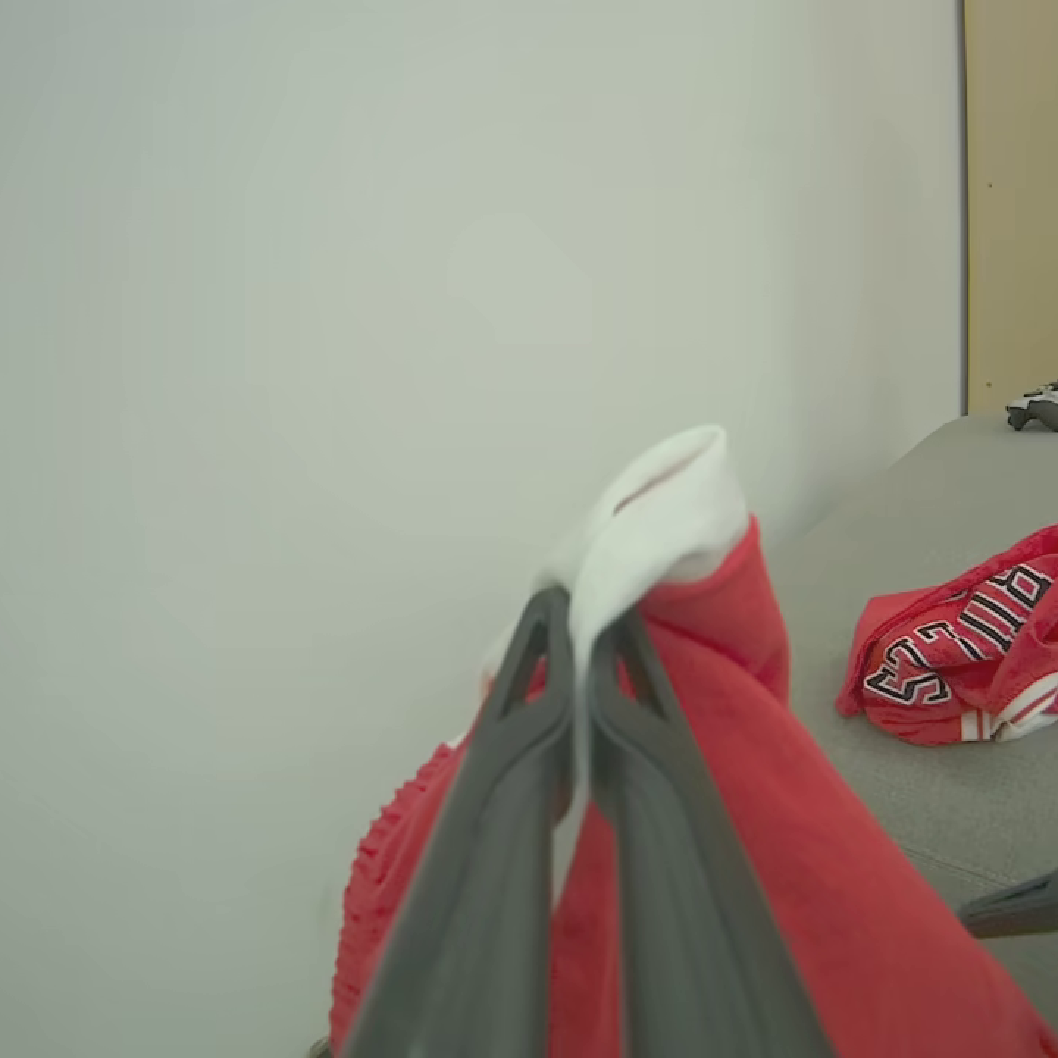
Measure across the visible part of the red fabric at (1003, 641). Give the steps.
Actual size: about 12.5 cm
Edge pixels: (985, 563), (1023, 728)
Size in the image = sqrt((1023 - 985)^2 + (728 - 563)^2) = 169 px
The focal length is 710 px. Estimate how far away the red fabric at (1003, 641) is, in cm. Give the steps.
Distance = focal length * actual size / size in the image = 710 * 12.5 / 169 = 52.5 cm
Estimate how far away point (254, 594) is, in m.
0.661
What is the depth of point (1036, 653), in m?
0.464
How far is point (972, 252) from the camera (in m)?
1.942
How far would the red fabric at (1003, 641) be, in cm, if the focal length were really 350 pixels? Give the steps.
Distance = focal length * actual size / size in the image = 350 * 12.5 / 169 = 25.9 cm
